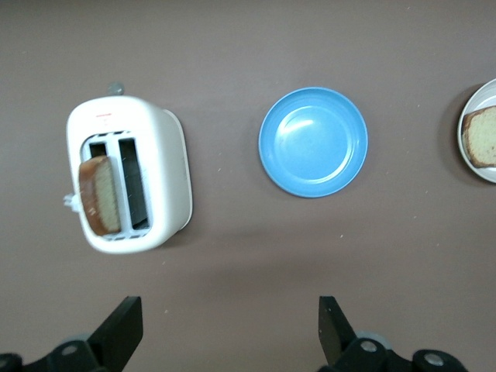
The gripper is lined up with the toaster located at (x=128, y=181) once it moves 16.7 centimetres to the left and 4.9 centimetres up.
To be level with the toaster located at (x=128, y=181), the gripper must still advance 27.4 centimetres.
